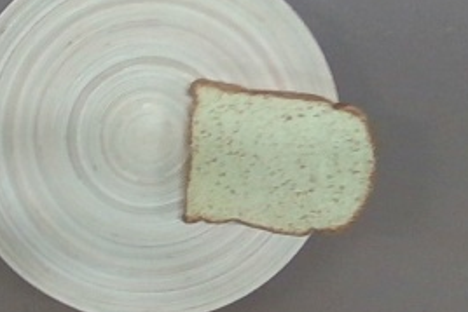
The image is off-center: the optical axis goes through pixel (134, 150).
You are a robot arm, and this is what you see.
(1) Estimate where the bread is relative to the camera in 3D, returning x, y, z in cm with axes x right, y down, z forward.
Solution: (11.0, 0.9, 51.9)
